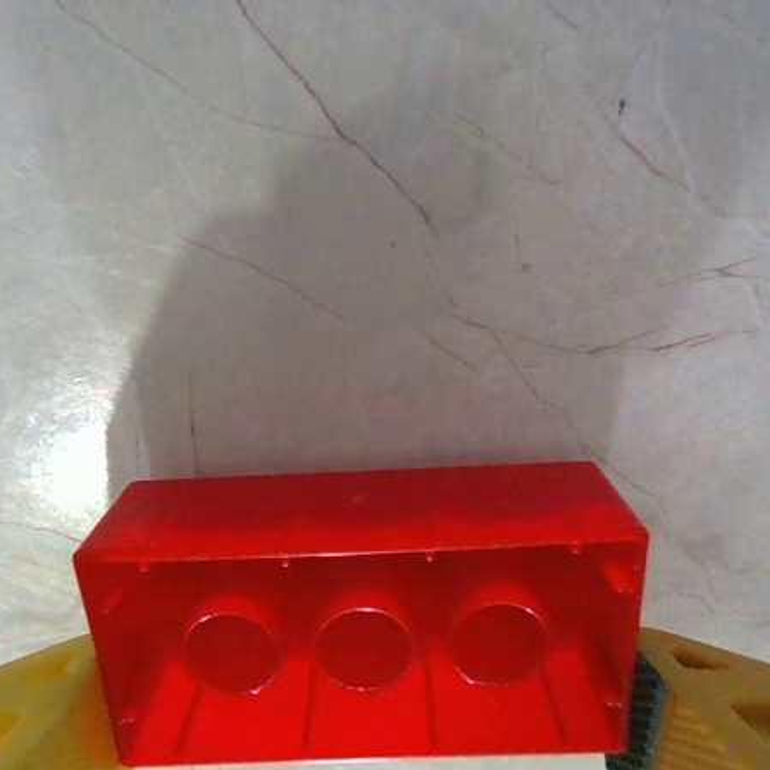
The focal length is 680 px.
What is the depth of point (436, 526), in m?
0.078
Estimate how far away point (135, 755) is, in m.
0.083
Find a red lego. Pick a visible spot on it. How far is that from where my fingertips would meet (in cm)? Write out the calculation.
Where the fingertips would meet: pixel (373, 670), depth ≈ 9.3 cm
Red lego: pixel (436, 610), depth ≈ 7.8 cm
Ahead = object depth − fingertip depth = 7.8 − 9.3 = -1.5 cm
Right of the fingertips ≈ 0.7 cm
Down from the fingertips ≈ -1.3 cm
Total distance = √(ahead² + right² + down²) = √((-1.5)² + 0.7² + (-1.3)²) = 2.1 cm
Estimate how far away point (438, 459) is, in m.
0.096
